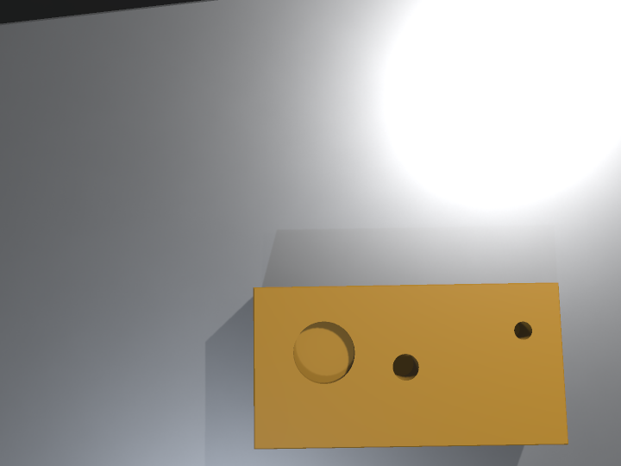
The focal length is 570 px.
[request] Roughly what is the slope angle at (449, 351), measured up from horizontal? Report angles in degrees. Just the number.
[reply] 0
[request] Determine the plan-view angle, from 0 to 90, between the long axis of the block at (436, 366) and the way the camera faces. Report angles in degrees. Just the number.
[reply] 88
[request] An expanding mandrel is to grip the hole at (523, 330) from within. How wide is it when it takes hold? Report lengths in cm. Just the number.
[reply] 0.8
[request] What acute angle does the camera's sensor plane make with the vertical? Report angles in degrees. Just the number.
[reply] 84
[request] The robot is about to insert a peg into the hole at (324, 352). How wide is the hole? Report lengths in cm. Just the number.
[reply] 2.6
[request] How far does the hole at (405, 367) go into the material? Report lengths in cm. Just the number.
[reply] 1.3
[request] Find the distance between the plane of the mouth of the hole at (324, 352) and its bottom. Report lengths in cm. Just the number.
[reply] 0.4
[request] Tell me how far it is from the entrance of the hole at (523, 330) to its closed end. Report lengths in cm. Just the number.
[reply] 1.5
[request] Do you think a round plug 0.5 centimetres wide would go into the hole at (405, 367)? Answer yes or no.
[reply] Yes.
